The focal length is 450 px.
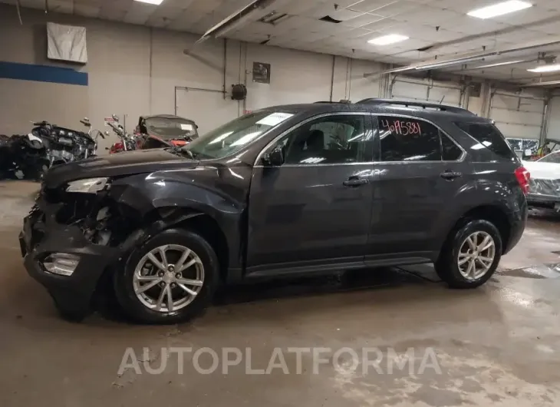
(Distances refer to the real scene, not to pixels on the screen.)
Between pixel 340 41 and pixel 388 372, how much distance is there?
36.8ft

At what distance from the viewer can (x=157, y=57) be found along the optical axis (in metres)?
12.1

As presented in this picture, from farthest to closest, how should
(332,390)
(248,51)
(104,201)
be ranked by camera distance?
1. (248,51)
2. (104,201)
3. (332,390)

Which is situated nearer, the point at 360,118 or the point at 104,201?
the point at 104,201

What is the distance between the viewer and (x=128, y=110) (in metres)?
12.0

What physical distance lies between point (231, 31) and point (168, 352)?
10.6m

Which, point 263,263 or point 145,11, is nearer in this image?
point 263,263

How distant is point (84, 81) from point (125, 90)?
101 centimetres

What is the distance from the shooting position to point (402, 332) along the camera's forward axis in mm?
3256

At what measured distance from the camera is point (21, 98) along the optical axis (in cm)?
1085

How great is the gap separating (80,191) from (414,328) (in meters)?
2.55

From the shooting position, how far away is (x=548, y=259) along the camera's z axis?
5602 mm

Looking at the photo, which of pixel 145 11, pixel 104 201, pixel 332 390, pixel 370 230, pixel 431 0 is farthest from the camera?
pixel 145 11

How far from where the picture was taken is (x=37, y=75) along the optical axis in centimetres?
1090

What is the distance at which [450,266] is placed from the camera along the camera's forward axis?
4062 mm

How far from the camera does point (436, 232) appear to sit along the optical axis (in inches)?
153

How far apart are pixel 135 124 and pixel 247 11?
5.17m

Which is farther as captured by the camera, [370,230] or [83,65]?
[83,65]

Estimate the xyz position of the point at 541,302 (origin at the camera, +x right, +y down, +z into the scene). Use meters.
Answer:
(2.39, 0.91, 4.08)

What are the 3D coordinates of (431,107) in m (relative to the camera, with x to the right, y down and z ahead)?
(1.40, -0.89, 4.12)

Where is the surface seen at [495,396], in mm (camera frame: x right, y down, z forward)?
(1212, 1083, 2508)

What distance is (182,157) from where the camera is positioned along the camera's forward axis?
3.42 metres

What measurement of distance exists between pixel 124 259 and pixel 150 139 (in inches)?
109
